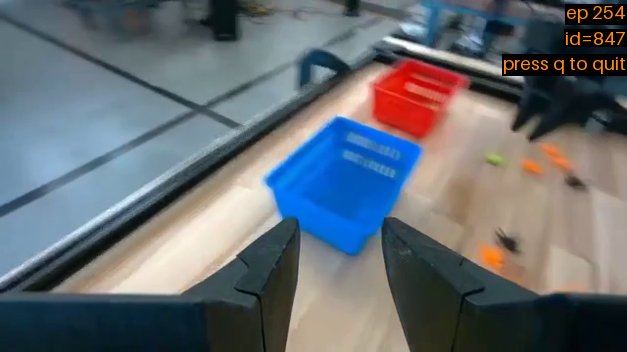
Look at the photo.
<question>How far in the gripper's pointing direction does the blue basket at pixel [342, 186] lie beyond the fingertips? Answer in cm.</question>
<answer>roughly 25.8 centimeters</answer>
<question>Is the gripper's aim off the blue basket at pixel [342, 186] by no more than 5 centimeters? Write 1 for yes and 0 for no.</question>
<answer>0</answer>
